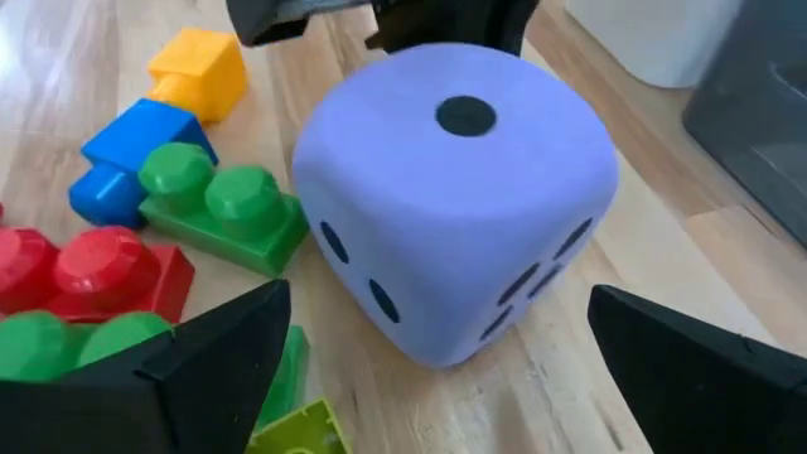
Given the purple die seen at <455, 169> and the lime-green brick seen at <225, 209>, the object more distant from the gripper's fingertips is the lime-green brick.
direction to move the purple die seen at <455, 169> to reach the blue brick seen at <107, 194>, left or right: left
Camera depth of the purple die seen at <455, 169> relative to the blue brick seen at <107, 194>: closer.
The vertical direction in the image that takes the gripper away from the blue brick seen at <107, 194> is down.
